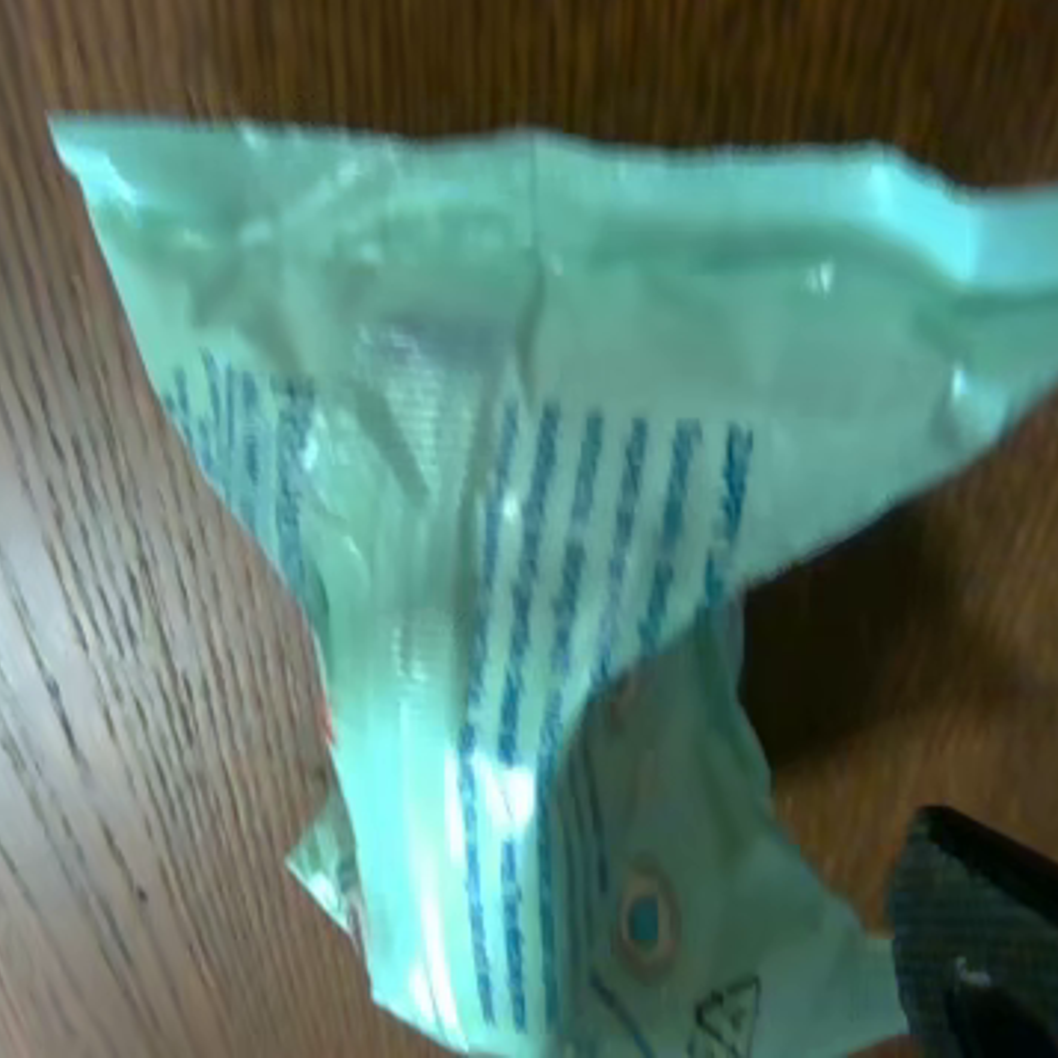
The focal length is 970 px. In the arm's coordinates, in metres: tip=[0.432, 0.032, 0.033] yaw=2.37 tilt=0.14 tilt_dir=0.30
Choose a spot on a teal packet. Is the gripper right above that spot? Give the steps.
Teal packet: pixel (561, 371)
Where the gripper would land: (412, 867)
Error right in the image ~ 0.010 m
Error up in the image ~ 0.053 m
Image right, in the arm's axes = (cos(yaw), sin(yaw)) = (cos(2.37), sin(2.37)) = (-0.717, 0.697)
Image up, in the arm's axes = (-sin(yaw), cos(yaw)) = (-0.697, -0.717)
Move = error right * image right + error up * image up = 0.010 * (-0.717, 0.697) + 0.053 * (-0.697, -0.717) = (-0.044, -0.031) m
Goal = tip + move = (0.432, 0.032) + (-0.044, -0.031) = (0.388, 0.001) m
Distance to move = sqrt((-0.044)**2 + (-0.031)**2) = 0.054 m
Lined up (within 0.02 m)? 0.054 >= 0.02, so no
